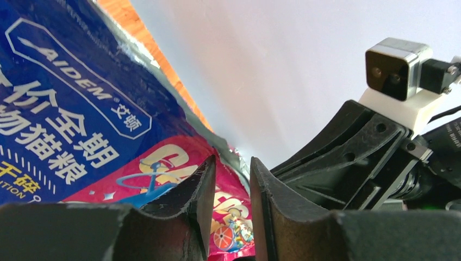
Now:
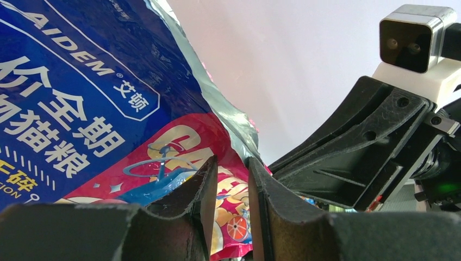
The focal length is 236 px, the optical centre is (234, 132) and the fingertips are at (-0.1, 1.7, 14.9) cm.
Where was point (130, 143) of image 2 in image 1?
[123, 158]
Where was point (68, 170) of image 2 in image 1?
[67, 177]
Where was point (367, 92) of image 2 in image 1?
[350, 116]
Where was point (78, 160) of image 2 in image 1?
[77, 169]
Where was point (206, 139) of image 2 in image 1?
[194, 158]
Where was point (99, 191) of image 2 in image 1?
[94, 197]
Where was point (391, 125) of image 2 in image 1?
[368, 149]
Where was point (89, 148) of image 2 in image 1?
[87, 160]
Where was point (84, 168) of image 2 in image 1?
[82, 176]
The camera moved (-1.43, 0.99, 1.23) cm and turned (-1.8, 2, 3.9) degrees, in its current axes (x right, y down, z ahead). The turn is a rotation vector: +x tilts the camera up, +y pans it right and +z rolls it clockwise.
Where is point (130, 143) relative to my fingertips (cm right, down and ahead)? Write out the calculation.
Match in image 1: (123, 158)
Lens distortion: small
Without the rotation = (123, 158) rotated by (1.8, -2, -3.9) degrees = (115, 159)
Shift in y = 159 - 143 = 16 px
Pixels from centre = 159 - 132 = 27 px
Depth = (focal length * move down - pixels from centre * move ahead) / shift = (236 * 0.99 - 27 * 1.23) / 16 = (233.64 - 33.21) / 16 = 200.43 / 16 = 12.5 cm
Right of the camera = (x - centre x) * depth / focal length = (130 - 234) * 12.5 / 236 = -5.5 cm
Down from the camera = (y - centre y) * depth / focal length = (143 - 132) * 12.5 / 236 = 0.6 cm
Offset = (right, down, depth) - fingertips = (-5.5, 0.6, 12.5) - (-0.1, 1.7, 14.9) = (-5.4, -1.1, -2.4) cm
Between the fingers? no
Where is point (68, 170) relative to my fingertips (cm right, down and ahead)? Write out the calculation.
Match in image 1: (67, 177)
Lens distortion: small
Without the rotation = (67, 177) rotated by (1.8, -2, -3.9) degrees = (59, 182)
Shift in y = 182 - 170 = 12 px
Pixels from centre = 182 - 132 = 50 px
Depth = (focal length * move down - pixels from centre * move ahead) / shift = (236 * 0.99 - 50 * 1.23) / 12 = (233.64 - 61.5) / 12 = 172.14 / 12 = 14.3 cm
Right of the camera ≈ -10.3 cm
Down from the camera ≈ 2.3 cm
Offset = (right, down, depth) - fingertips = (-10.3, 2.3, 14.3) - (-0.1, 1.7, 14.9) = (-10.2, 0.6, -0.6) cm
Between the fingers? no
